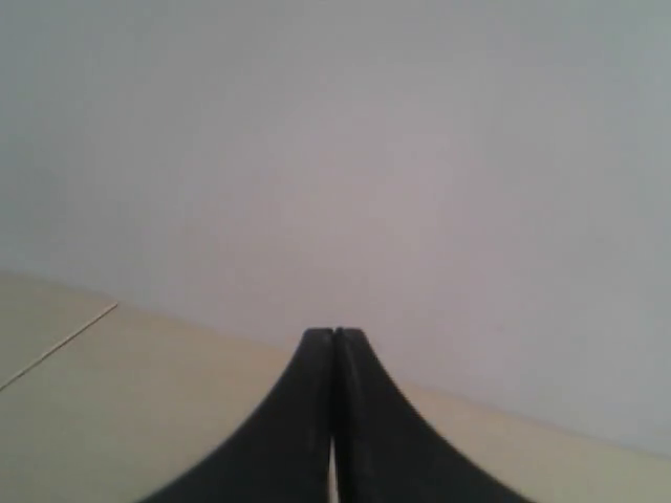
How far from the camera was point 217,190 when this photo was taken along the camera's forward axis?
0.670 m

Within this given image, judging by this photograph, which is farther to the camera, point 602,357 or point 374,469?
point 602,357

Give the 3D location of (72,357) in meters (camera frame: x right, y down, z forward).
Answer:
(-0.305, 0.152, 0.611)

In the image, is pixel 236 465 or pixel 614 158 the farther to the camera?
pixel 614 158

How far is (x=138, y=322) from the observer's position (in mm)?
713

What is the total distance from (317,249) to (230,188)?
13.9 cm

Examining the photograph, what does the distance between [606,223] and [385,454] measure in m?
0.622

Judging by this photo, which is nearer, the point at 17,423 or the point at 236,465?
the point at 236,465

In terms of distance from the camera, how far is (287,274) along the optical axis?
0.697 metres

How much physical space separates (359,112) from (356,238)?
16.0cm

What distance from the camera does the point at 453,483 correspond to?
2.45 inches

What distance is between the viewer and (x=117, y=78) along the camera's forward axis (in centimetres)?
64.0

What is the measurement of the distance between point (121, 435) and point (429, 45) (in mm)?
518

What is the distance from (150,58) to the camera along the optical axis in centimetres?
62.6

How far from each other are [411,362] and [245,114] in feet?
1.312

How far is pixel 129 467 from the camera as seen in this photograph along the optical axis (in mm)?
481

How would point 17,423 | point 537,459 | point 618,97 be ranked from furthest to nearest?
point 537,459, point 618,97, point 17,423

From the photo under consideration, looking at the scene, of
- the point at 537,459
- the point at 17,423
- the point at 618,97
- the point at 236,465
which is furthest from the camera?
the point at 537,459

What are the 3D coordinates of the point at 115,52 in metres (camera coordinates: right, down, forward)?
(-0.263, -0.212, 0.630)

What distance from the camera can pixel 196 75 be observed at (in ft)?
2.050

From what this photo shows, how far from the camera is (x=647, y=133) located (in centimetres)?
57.1

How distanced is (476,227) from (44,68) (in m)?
0.573

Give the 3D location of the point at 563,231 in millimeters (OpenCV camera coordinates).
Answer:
(274, 4, 618)
